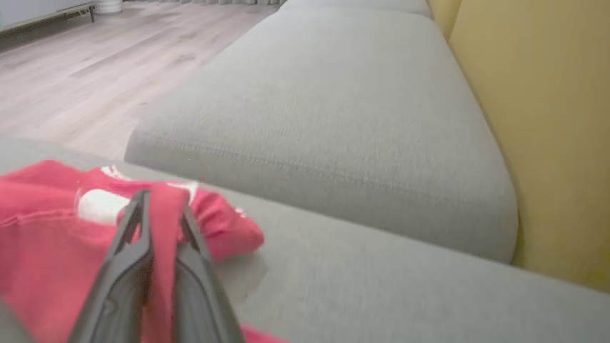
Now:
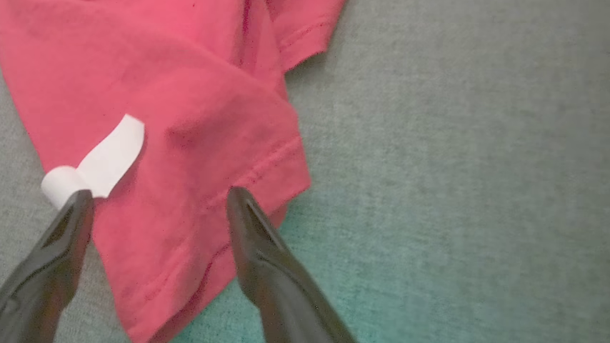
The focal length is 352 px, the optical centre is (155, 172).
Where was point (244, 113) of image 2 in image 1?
out of view
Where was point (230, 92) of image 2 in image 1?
out of view
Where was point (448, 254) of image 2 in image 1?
out of view
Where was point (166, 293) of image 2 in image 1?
out of view
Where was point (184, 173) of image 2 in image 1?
out of view
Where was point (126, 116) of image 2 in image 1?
out of view
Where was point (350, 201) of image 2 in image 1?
out of view
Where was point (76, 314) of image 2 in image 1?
out of view
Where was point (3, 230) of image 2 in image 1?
out of view
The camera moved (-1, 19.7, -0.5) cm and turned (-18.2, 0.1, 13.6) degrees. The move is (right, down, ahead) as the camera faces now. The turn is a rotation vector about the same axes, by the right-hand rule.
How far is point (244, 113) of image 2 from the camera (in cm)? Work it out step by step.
Same point in image 1: out of view, so can't triangulate
Estimated depth ≈ 13.4 cm
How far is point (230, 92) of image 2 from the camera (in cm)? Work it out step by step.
Same point in image 1: out of view, so can't triangulate
Estimated depth ≈ 13.4 cm
